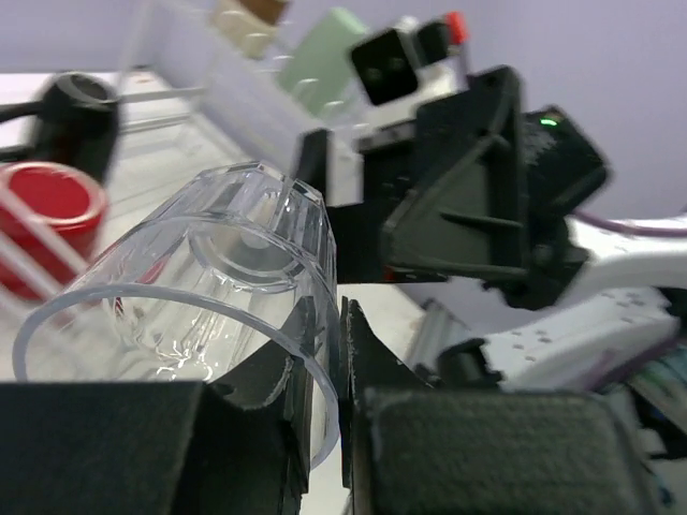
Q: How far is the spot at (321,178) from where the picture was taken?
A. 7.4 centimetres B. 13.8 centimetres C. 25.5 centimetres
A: C
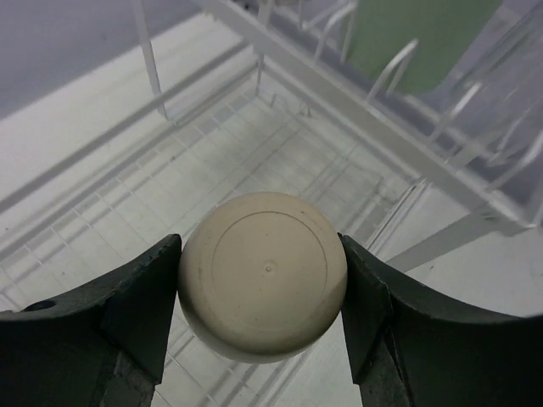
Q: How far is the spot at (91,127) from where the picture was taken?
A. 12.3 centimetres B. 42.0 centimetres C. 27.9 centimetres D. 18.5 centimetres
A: B
